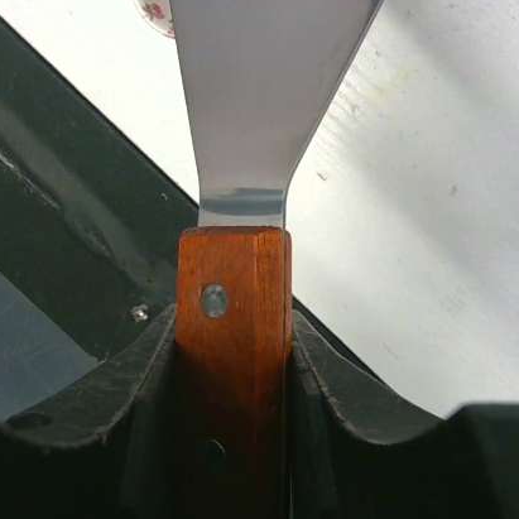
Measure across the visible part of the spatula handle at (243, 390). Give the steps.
Physical size ~ 2.1 cm
Opposite edges: (176, 389), (283, 391)
Size in the image = sqrt((283 - 176)**2 + (391 - 389)**2) = 107 px
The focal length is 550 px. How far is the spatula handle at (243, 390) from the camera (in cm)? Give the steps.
Distance from the camera = focal length * physical size / size in the image = 550 * 2.1 / 107 = 10.8 cm
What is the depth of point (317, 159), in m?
0.250
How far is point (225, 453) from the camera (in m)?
0.105
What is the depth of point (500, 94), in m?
0.215
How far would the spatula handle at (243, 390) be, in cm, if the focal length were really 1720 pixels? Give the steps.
Distance from the camera = focal length * physical size / size in the image = 1720 * 2.1 / 107 = 33.8 cm
